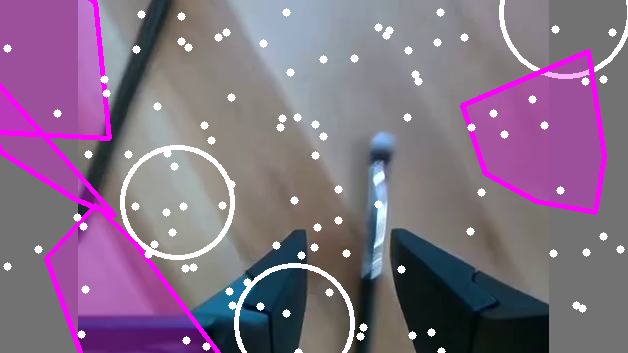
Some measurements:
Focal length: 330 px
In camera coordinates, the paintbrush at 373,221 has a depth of 12 centimetres.
